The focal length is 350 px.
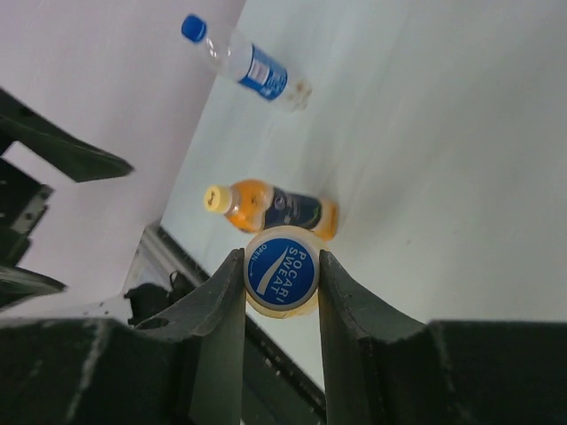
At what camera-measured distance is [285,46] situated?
665 mm

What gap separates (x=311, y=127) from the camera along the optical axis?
1.936ft

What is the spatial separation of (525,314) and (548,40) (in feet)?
0.995

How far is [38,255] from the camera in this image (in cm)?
76.4

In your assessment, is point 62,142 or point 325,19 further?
point 325,19

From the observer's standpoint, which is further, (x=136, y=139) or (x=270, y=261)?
(x=136, y=139)

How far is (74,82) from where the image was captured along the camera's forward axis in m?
0.676

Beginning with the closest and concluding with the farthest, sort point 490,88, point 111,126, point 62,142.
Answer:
point 62,142 → point 490,88 → point 111,126

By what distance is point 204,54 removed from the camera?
472 mm

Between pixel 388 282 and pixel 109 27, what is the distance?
0.704 meters

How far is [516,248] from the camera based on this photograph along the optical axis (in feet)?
1.221

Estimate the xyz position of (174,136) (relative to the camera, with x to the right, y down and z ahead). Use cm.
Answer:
(-28.1, -19.4, 86.2)

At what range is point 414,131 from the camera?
469 mm

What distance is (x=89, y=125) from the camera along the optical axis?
724 millimetres

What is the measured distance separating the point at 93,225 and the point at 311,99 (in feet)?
1.944

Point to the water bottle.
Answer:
(244, 62)

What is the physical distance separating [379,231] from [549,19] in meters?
0.309

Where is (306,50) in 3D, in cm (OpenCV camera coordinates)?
(3.5, -30.0, 62.7)
